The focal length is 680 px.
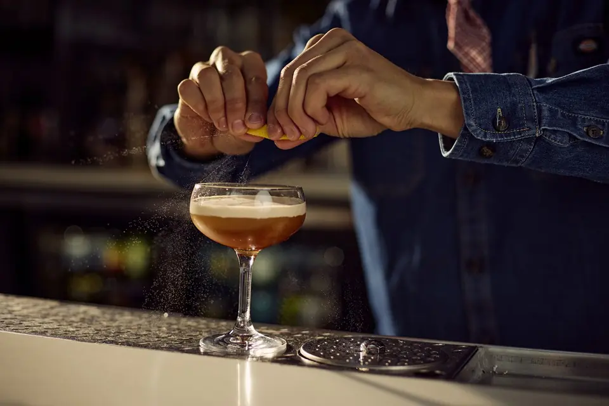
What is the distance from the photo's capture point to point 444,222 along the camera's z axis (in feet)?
4.71

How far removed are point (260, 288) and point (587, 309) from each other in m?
1.41

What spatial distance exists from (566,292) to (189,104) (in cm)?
83

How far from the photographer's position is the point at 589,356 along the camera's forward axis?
0.76m

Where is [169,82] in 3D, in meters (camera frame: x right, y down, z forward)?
(-0.62, -0.55, 3.10)

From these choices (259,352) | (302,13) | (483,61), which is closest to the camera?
(259,352)

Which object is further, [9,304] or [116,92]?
[116,92]

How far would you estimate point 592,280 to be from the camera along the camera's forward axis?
1.31m

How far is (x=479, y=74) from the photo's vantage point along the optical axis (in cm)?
90

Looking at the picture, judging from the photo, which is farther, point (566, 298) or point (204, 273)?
point (566, 298)

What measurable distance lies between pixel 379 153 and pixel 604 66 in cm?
62

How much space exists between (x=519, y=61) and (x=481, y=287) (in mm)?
456

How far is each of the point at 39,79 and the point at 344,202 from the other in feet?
6.27

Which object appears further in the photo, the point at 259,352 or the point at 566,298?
the point at 566,298

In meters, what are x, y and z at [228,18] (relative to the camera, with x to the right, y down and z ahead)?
(-0.35, -0.84, 3.11)

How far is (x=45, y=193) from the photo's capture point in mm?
3088

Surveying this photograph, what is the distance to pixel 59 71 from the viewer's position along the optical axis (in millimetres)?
3359

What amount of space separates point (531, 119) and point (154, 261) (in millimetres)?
689

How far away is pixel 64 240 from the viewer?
10.0ft

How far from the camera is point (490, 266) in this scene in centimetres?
136

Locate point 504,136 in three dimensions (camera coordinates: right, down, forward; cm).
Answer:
(26, -9, 90)

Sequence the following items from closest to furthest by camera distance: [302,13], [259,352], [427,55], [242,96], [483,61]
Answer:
[259,352]
[242,96]
[483,61]
[427,55]
[302,13]

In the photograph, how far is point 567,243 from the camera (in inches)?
51.8
